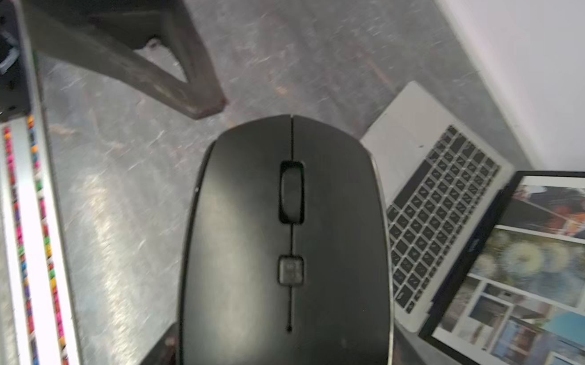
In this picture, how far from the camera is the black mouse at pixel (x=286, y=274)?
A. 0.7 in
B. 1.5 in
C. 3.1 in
C.
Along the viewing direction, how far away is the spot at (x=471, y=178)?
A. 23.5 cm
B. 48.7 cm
B.
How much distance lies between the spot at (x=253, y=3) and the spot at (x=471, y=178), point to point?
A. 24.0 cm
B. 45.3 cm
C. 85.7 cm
B.
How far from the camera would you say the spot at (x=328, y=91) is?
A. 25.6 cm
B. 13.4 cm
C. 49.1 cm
C.
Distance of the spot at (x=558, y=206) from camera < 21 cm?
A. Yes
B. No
B.
